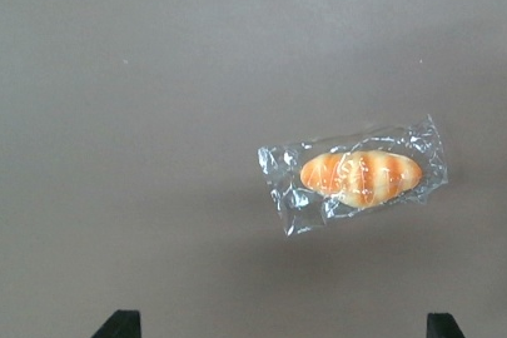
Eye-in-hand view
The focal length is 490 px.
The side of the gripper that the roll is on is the right.
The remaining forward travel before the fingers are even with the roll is fourteen inches.
